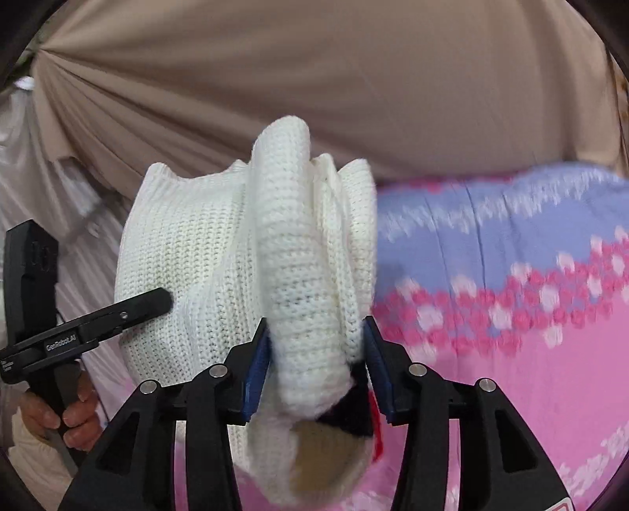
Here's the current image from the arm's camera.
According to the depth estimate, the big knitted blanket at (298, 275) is 10.1 cm from the camera.
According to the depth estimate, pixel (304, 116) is 37.1 cm from the camera.
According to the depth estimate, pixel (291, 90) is 32.8 cm from the camera.
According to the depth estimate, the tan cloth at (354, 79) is 29.6 cm from the camera.
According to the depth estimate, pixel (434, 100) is 29.9 cm from the camera.
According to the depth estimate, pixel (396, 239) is 40.8 cm from the camera.
